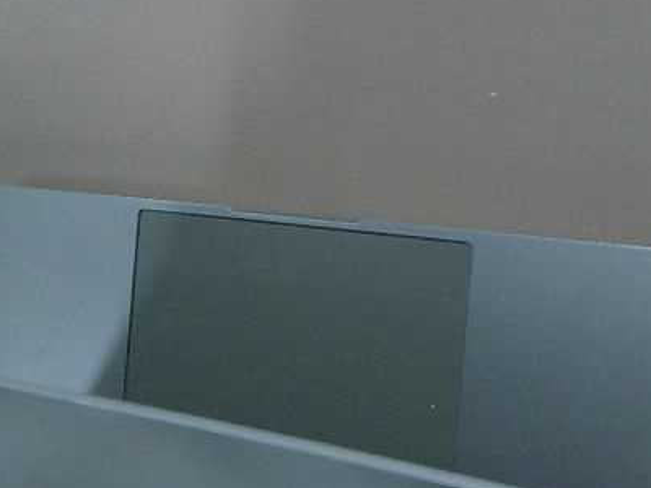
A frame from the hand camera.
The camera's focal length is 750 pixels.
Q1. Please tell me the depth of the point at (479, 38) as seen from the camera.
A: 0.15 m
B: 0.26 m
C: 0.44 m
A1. B

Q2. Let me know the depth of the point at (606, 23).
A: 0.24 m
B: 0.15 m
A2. A

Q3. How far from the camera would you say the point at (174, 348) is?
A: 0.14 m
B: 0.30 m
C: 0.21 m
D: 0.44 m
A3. B

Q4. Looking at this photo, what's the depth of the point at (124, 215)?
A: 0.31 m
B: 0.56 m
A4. A

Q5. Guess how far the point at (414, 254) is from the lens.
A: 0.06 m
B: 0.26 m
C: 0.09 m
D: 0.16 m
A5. B

